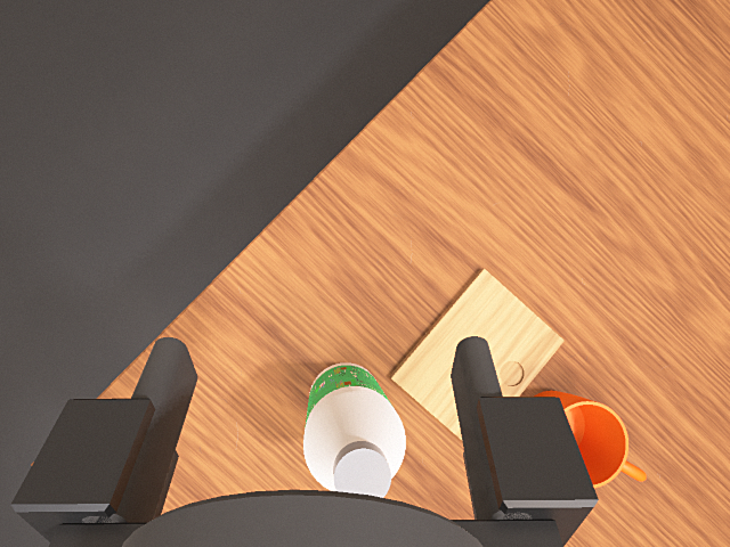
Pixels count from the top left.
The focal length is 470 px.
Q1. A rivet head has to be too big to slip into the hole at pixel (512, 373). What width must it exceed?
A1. 23 mm

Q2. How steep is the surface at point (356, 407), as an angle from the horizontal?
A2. 62 degrees

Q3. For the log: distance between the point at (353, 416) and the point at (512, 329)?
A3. 213 mm

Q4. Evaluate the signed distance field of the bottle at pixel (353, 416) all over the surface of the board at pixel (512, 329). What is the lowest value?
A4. 12 mm

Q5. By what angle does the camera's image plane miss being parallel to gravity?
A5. 84 degrees

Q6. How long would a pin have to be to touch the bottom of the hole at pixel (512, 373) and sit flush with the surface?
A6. 4 mm

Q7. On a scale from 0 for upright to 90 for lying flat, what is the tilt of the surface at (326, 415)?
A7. 28 degrees

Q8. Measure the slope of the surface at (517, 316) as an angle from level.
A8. 0 degrees

